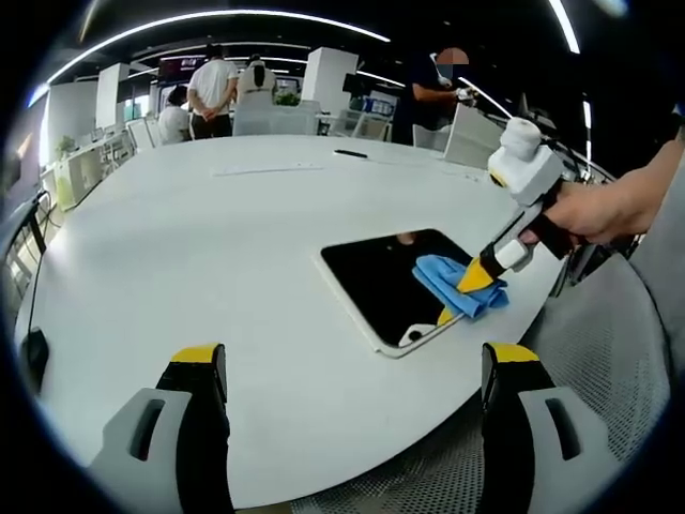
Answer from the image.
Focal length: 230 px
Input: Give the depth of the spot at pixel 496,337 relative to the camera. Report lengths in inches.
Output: 9.0 inches
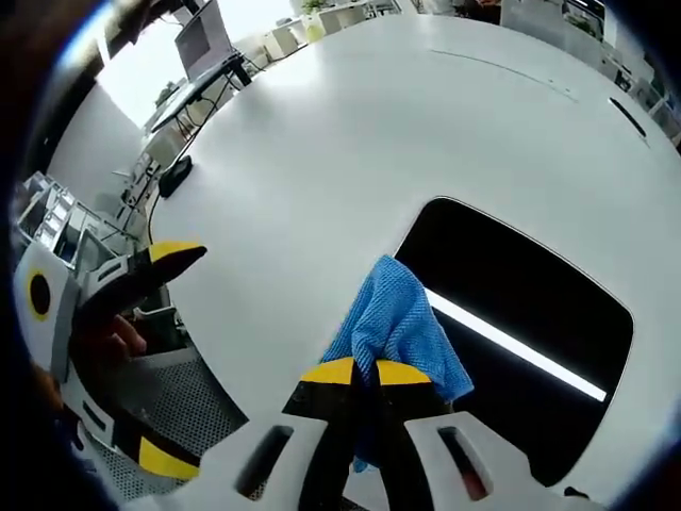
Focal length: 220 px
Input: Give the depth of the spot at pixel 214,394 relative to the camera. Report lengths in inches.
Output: 6.1 inches
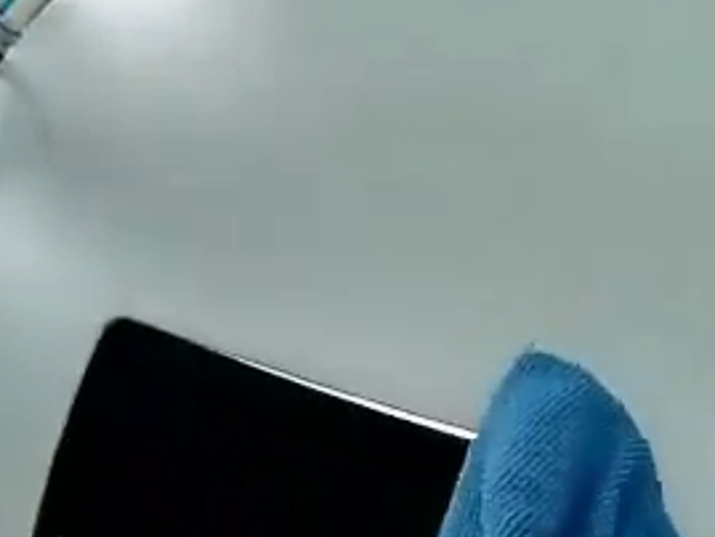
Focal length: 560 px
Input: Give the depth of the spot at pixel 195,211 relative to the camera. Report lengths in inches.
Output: 10.3 inches
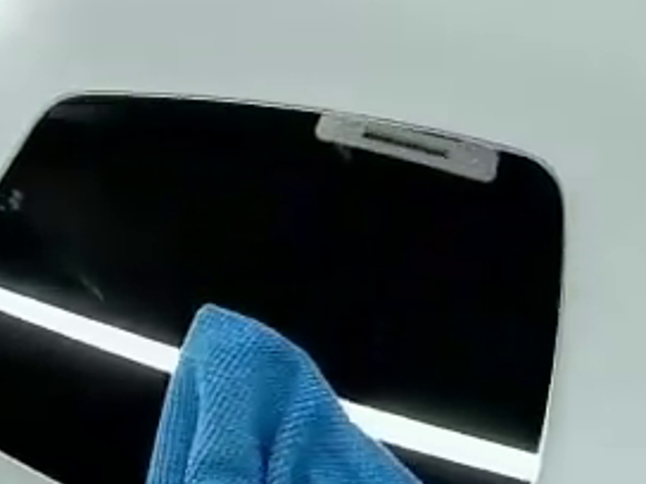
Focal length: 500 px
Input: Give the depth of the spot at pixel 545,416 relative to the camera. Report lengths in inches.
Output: 5.3 inches
